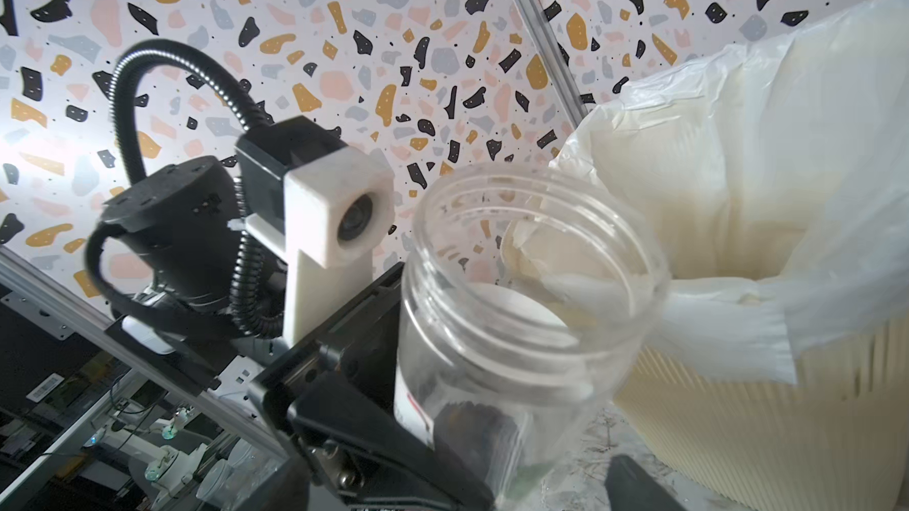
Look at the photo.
left/right distance from the fingertips to the white bag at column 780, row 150
Reply in plain English. Answer: To be in line with the white bag, the fingertips should slide 26.8 centimeters right.
Is the ribbed bin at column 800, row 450 to the gripper's left or to its right? Reply in plain English. Answer: Relative to the gripper, the ribbed bin is on the right.
How much reach is still needed along the approach axis to get level with the white bag? Reply in plain English. Answer: Counting only the direction the gripper points, the white bag is ahead of the jaw tips by 24.3 centimeters.
By how much should the gripper move forward to bring its tips level with the ribbed bin? Reply in plain English. Answer: The fingertips would draw level with the ribbed bin after a forward move of 8.7 centimeters.
How should the TCP move vertically in its camera image, up or down, to point straight at the white bag? Reply in plain English. Answer: Aiming the end effector at the white bag requires, in the camera image, a move up.
